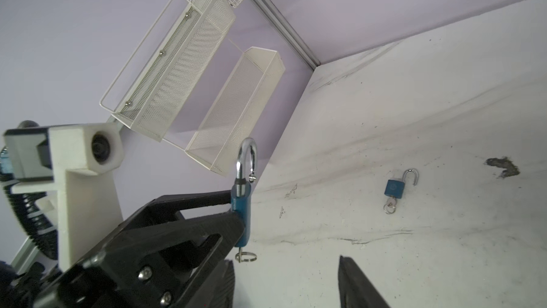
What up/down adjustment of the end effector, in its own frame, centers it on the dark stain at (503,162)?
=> down 3.8 centimeters
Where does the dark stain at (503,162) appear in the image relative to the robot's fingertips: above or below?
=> above
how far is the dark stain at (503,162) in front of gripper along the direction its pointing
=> 15.5 centimeters
